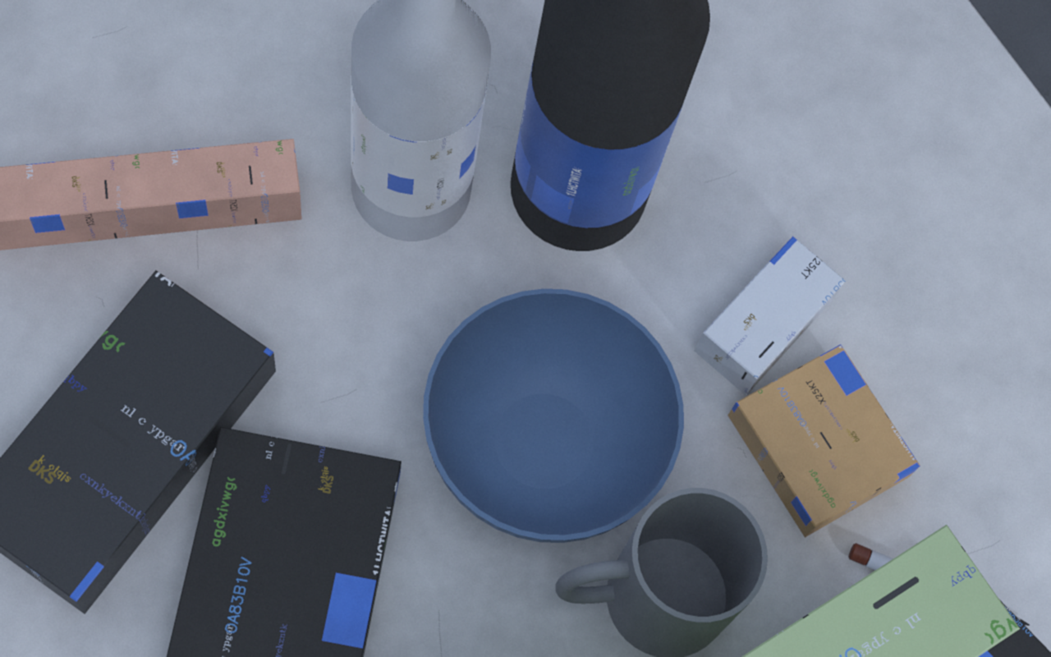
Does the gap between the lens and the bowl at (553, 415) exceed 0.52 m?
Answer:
Yes.
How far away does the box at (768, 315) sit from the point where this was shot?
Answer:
1.199 m.
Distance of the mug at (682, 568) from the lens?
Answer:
1.176 m.
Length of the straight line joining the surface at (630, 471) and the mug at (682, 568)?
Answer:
0.066 m.
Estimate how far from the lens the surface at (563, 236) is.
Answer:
1.223 m.
